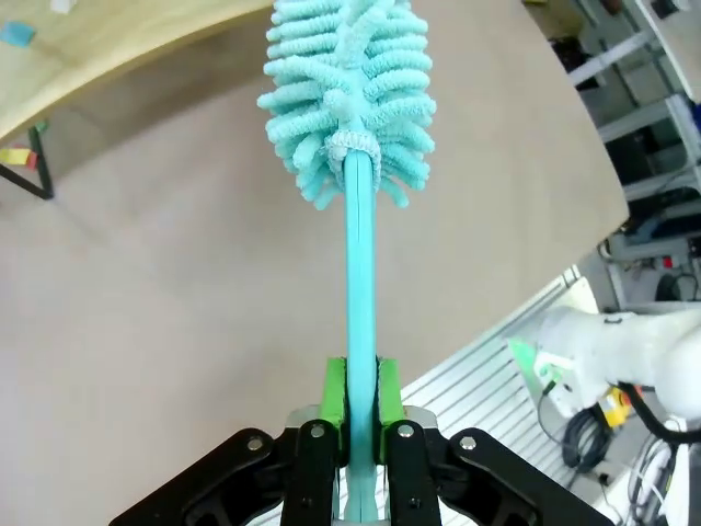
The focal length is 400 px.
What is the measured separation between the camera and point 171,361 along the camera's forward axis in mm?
394

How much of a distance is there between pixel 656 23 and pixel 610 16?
1412 millimetres

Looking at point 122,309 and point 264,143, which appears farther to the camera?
point 264,143

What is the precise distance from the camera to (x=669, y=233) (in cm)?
149.4

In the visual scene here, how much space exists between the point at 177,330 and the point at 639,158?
2045 millimetres

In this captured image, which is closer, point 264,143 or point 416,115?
point 416,115

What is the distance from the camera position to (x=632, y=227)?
157.3cm

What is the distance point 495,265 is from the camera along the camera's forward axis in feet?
1.687

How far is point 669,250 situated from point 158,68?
1.966m

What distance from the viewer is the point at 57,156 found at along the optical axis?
0.364m

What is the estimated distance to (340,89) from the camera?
125 millimetres

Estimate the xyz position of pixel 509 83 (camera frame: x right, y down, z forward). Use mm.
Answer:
(244, -295, 550)

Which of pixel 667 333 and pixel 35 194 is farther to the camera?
pixel 667 333

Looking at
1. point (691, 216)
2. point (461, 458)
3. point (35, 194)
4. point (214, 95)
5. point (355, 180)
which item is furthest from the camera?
point (691, 216)

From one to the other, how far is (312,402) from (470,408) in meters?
0.347

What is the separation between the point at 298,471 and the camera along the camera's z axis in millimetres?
88

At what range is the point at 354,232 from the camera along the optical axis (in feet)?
0.430

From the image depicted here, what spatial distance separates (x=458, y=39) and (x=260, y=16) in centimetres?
36.6

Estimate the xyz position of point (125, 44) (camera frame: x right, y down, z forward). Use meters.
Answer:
(-0.187, -0.183, 0.247)

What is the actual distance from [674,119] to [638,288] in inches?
42.70

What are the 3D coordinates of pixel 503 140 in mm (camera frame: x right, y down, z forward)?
(216, -189, 535)

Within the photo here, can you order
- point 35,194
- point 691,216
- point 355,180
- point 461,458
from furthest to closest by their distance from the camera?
1. point 691,216
2. point 35,194
3. point 355,180
4. point 461,458

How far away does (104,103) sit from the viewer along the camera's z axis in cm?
38.3
